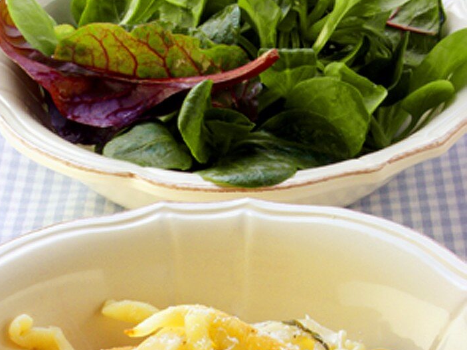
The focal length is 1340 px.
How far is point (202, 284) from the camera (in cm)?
41.8
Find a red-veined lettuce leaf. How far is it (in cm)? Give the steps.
Location: (105, 86)
Edge pixels: (4, 53), (274, 62)
Size in pixels = sqrt((274 - 4)^2 + (62 - 53)^2) = 270 px
True size ≈ 10.6 cm
Distance = focal length * true size / size in pixels = 1340 * 10.6 / 270 = 52.6 cm
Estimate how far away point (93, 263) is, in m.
0.407
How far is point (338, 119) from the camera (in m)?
0.504
